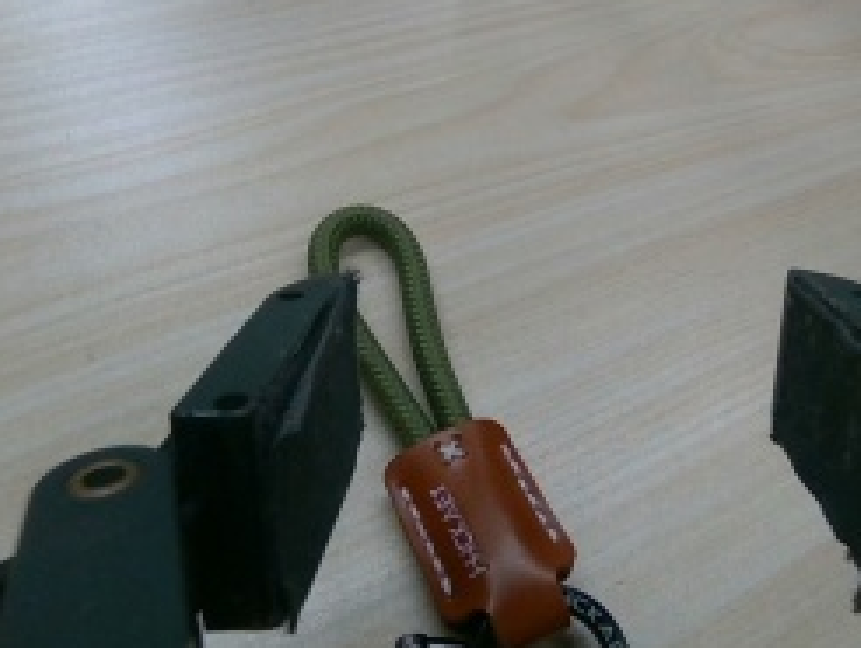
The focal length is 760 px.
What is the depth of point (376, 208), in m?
0.182
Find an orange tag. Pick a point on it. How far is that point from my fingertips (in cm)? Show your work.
Where the fingertips would meet: pixel (575, 320), depth ≈ 11.4 cm
Orange tag: pixel (491, 548), depth ≈ 12.4 cm
Forward = object depth - fingertip depth = 12.4 - 11.4 = 1.0 cm
Right of the fingertips ≈ -1.3 cm
Down from the fingertips ≈ 3.8 cm
Distance = sqrt(forward^2 + right^2 + down^2) = sqrt(1.0^2 + (-1.3)^2 + 3.8^2) = 4.1 cm
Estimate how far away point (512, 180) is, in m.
0.204
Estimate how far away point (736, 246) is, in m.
0.199
